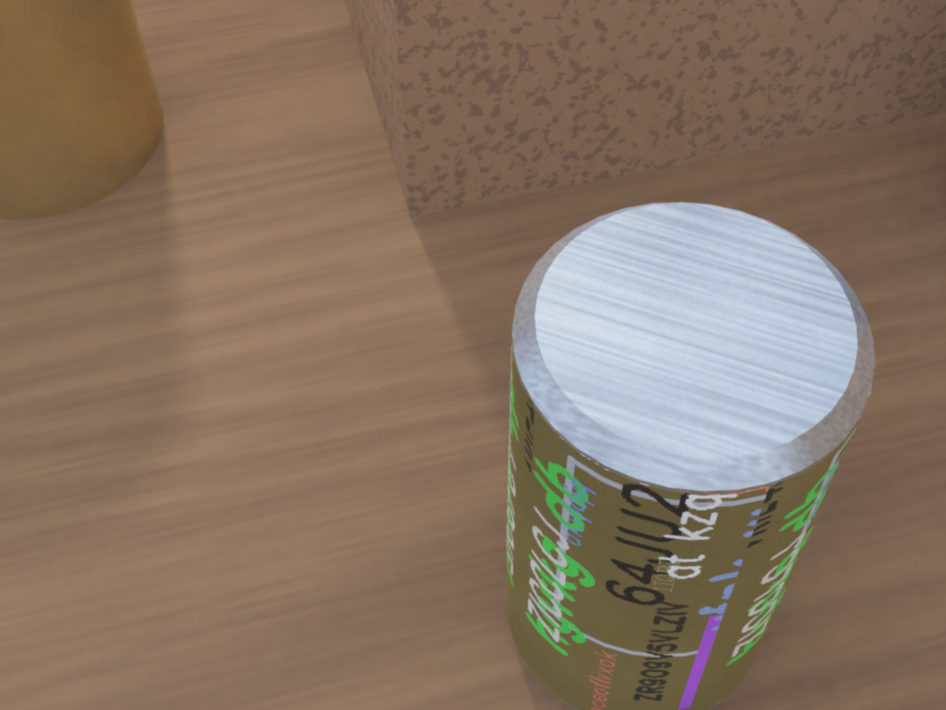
Compared with the can at x=671, y=447, is point x=936, y=33 farther from the camera? True or false?
true
Is point x=165, y=175 more in the foreground than point x=679, y=479? True or false?
false
what is distance of point x=820, y=105 to the camera
Use cm.
~41.3 cm
Camera distance of point x=858, y=76? Use cm.
~40.7 cm
Distance of point x=504, y=109 from the lens? Use cm.
~37.9 cm
please estimate depth for point x=270, y=568
Use cm.
~33.3 cm
